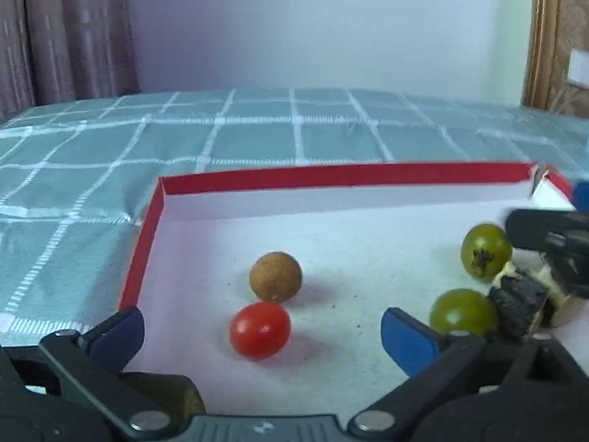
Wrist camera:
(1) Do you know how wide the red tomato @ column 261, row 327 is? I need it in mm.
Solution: about 25 millimeters
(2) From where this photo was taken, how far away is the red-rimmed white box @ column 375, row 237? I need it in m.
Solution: about 0.244 meters
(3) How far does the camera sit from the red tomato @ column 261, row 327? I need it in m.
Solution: about 0.151 meters
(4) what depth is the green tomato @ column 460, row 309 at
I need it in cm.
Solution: about 15.1 centimeters
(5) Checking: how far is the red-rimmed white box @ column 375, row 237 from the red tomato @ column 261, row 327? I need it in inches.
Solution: about 4.8 inches
